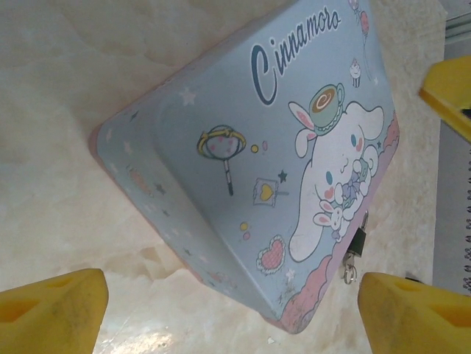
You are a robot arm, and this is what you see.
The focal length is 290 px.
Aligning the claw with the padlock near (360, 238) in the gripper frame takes 141 millimeters to the right and 126 millimeters down.
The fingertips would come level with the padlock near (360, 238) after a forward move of 189 millimeters.
